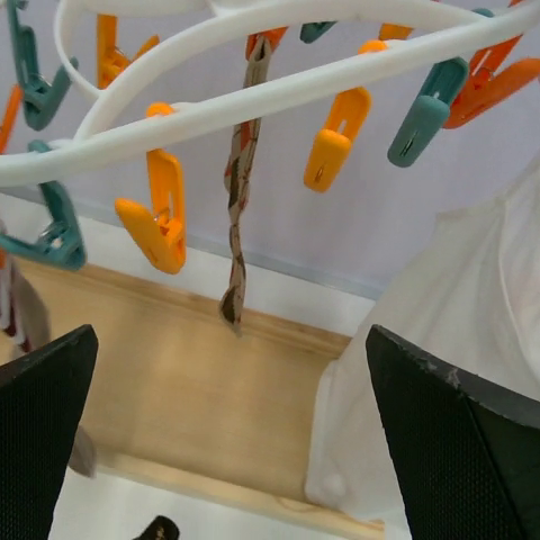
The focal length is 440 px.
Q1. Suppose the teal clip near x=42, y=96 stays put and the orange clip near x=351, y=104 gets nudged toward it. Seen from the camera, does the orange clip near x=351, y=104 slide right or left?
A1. left

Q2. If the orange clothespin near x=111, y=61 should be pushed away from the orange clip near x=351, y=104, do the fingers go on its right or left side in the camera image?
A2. right

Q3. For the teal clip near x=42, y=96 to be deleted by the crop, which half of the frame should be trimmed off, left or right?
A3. left

